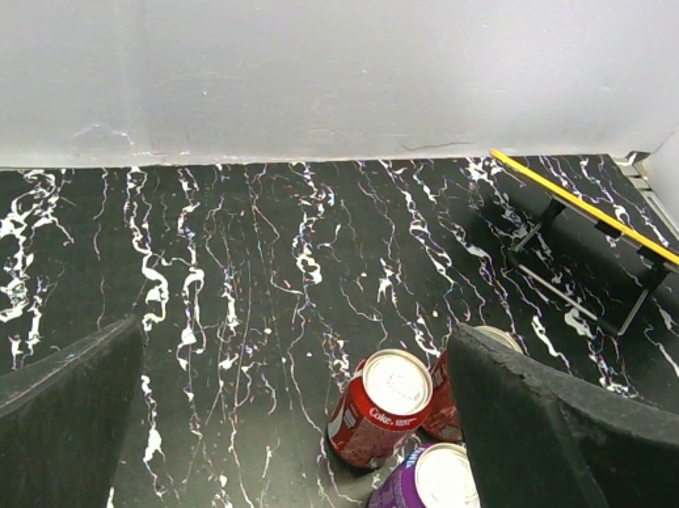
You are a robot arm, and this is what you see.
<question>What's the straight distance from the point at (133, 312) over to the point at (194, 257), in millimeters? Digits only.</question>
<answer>93</answer>
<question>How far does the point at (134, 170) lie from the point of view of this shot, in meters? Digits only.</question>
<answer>0.622</answer>
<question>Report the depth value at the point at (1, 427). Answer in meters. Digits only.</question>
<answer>0.073</answer>
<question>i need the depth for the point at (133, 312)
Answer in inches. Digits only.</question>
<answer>19.6</answer>
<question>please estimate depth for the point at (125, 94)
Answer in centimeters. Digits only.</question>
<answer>57.5</answer>
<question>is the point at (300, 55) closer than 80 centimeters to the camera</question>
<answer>yes</answer>
